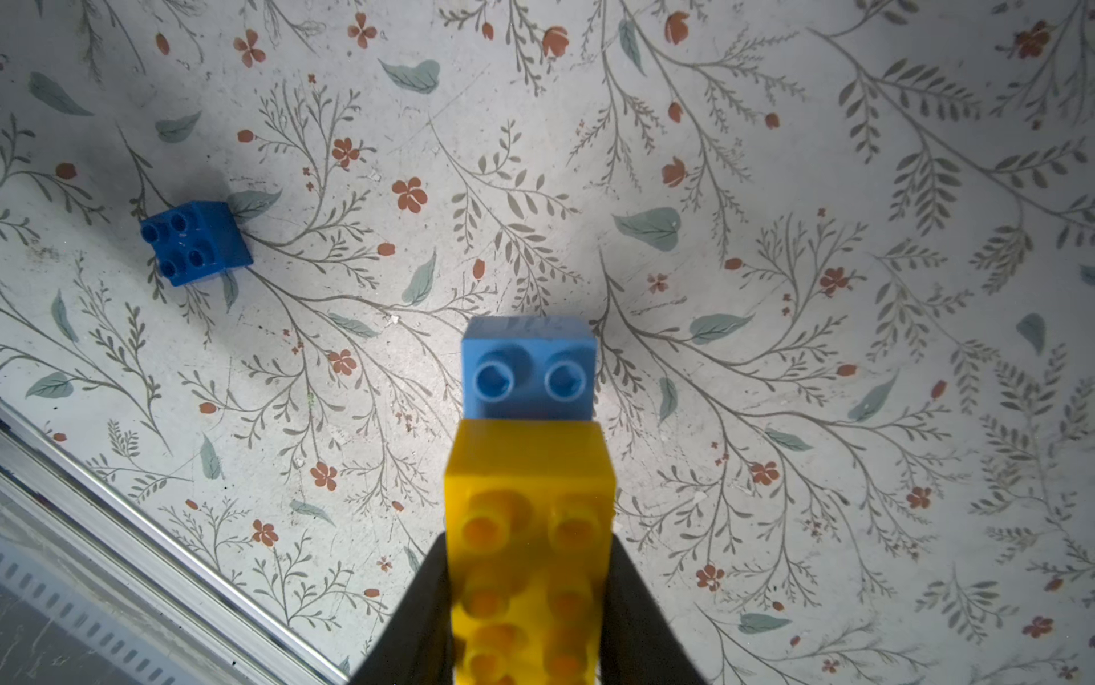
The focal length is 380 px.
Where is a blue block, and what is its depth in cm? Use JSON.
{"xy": [530, 358], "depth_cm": 8.7}
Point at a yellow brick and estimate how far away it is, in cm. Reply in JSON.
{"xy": [530, 479], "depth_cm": 7.2}
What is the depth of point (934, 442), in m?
0.215
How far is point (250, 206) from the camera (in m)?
0.198
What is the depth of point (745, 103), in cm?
17.5
